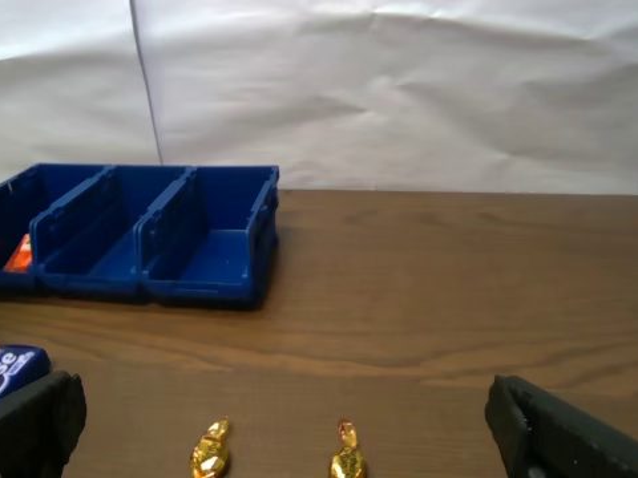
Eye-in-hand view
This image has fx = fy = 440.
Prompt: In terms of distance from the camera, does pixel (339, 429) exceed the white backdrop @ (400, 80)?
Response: no

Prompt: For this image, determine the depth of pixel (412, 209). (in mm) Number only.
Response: 575

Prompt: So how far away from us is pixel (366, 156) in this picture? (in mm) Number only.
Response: 575

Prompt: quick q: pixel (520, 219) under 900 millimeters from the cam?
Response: yes

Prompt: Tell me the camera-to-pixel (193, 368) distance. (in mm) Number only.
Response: 330

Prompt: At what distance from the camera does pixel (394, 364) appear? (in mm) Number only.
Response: 337

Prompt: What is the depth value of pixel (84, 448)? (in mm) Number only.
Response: 268

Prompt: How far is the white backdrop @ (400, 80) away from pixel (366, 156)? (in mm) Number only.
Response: 101

